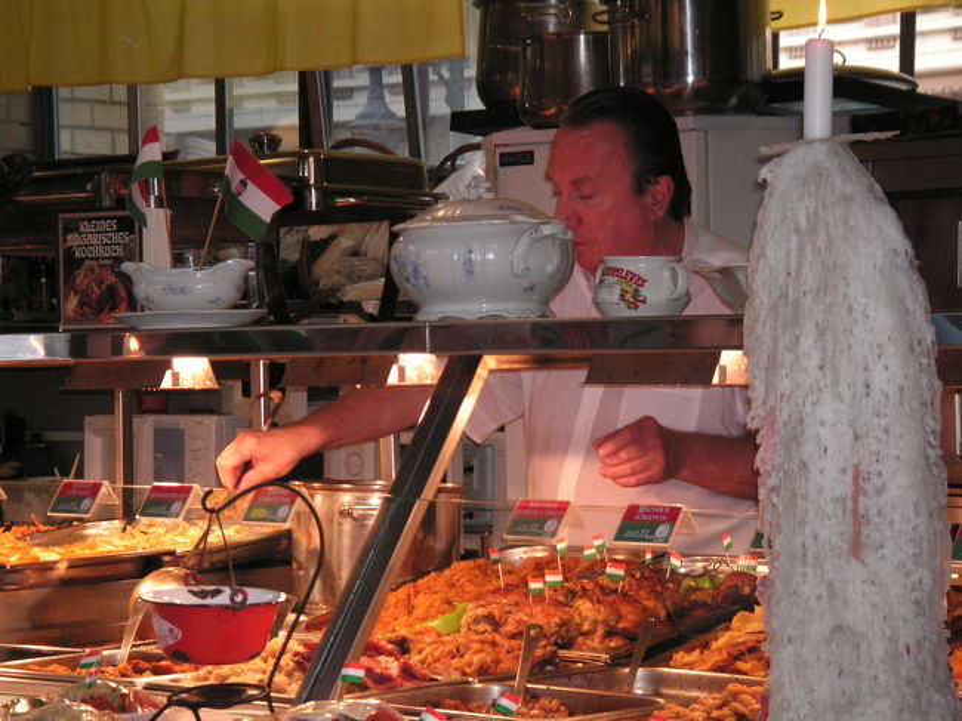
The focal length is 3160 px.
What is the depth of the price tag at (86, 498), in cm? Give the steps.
Opposite edges: (50, 503), (118, 503)
True span ≈ 9.5 cm
Span in the image = 118 − 50 = 68 px
Distance from the camera = focal length × true span ÷ span in the image = 3160 × 9.5 ÷ 68 = 441.5 cm
